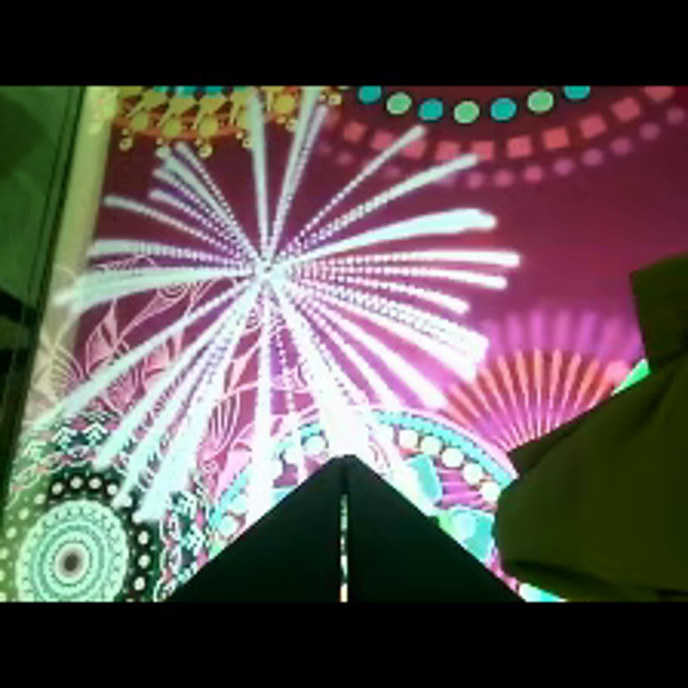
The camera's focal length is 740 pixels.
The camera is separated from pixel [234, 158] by 74.0 centimeters.
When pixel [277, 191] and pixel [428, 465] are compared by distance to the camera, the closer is pixel [428, 465].
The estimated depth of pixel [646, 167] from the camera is 60.1 centimeters.
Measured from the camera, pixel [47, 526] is 67.3 centimeters away.
